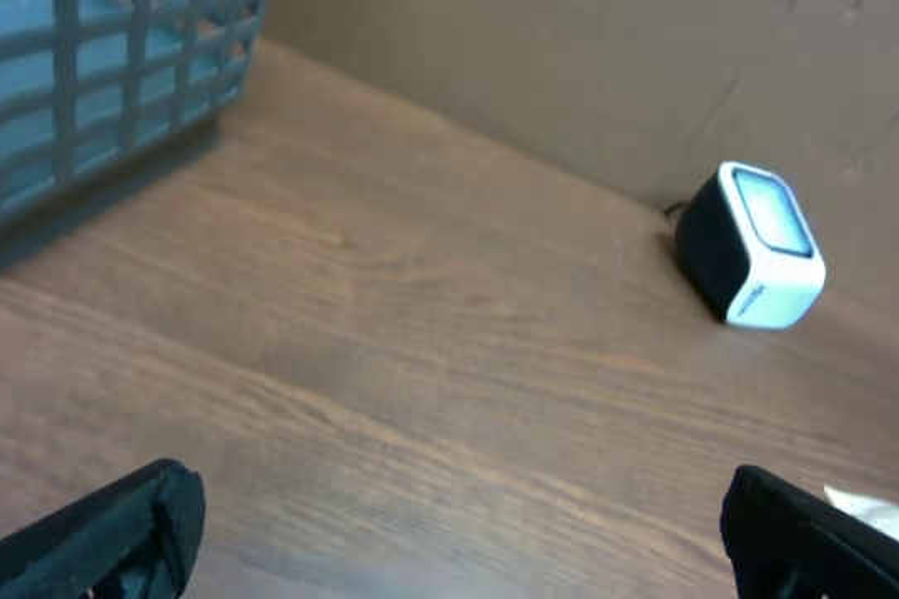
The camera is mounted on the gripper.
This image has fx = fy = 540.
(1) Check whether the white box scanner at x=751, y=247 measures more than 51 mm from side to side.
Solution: yes
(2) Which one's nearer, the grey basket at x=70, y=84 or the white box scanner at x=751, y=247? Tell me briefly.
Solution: The nearer one is the grey basket.
